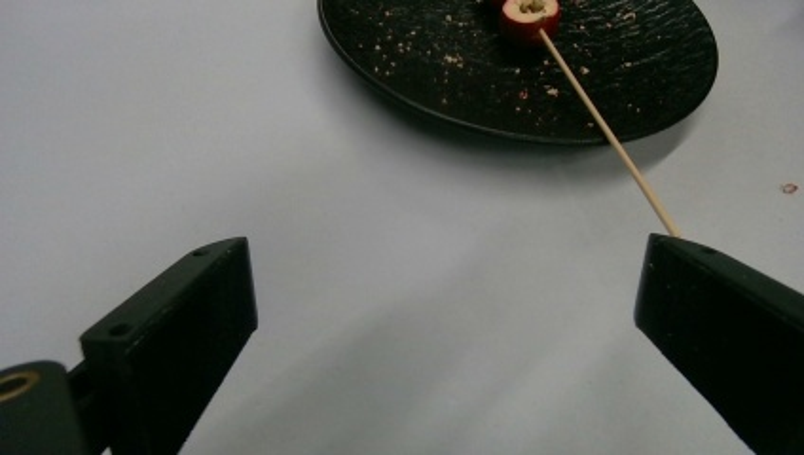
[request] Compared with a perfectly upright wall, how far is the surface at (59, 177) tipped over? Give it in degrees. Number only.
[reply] 90
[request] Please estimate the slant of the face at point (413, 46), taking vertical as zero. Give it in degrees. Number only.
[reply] 80
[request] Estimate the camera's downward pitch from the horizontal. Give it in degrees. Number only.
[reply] 57
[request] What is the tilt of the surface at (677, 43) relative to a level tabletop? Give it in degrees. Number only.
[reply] 19
